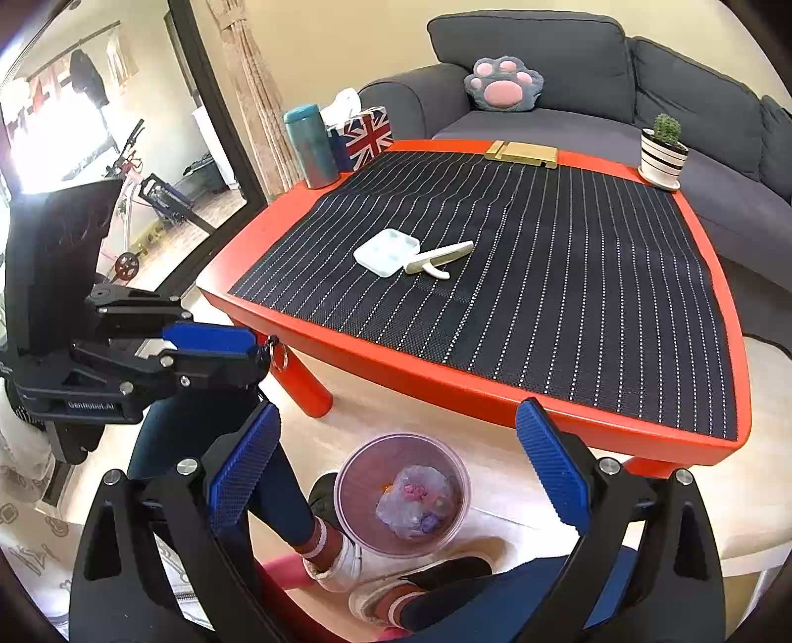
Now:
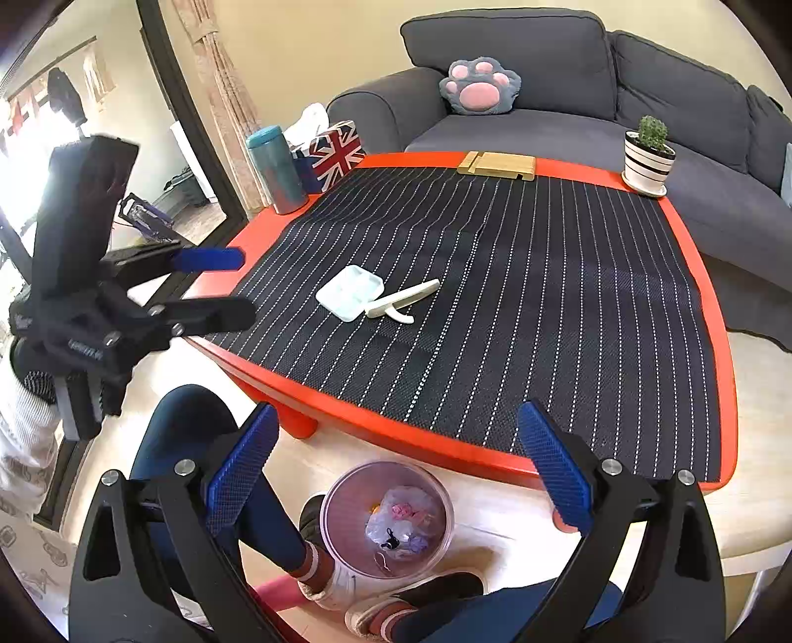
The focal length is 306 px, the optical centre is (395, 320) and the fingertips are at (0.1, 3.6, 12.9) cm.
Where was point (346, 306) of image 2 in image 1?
[383, 264]
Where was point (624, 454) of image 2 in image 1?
[649, 406]
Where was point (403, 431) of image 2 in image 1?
[441, 372]
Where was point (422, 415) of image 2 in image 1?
[460, 358]
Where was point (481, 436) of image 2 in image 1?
[517, 379]
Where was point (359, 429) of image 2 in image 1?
[395, 373]
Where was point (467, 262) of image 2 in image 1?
[497, 230]
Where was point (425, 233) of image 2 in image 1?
[457, 205]
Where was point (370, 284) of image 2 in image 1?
[406, 245]
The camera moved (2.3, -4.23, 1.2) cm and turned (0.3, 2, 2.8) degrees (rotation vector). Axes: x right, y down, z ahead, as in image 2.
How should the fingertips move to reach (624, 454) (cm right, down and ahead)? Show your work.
Same point in image 1: (649, 406)
Lens distortion: too large to triangulate
Estimated depth: about 15.9 cm
Right of the camera: about 16.6 cm
Down from the camera: about 9.7 cm
Offset = (right, down, depth) - fingertips = (16.6, 9.7, 15.9) - (0.1, 3.6, 12.9) = (16.5, 6.1, 3.0) cm
If I closed now, would that point be between the fingertips? no
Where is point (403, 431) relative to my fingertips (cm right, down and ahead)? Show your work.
Same point in image 1: (441, 372)
Lens distortion: small
With the camera's turn undone = (441, 372) rotated by (-0.3, -2, -2.8) degrees = (433, 371)
Shift in y = 371 - 431 = -60 px
Pixels from centre = 371 - 320 = 51 px
Depth = (focal length * move down - pixels from centre * move ahead) / shift = (306 * (-4.23) - 51 * 1.2) / (-60) = (-1294.38 - 61.2) / (-60) = -1355.58 / (-60) = 22.6 cm
Right of the camera: about 0.6 cm
Down from the camera: about 8.5 cm
Offset = (right, down, depth) - fingertips = (0.6, 8.5, 22.6) - (0.1, 3.6, 12.9) = (0.5, 4.9, 9.7) cm
If I closed now, would that point be between the fingertips? no
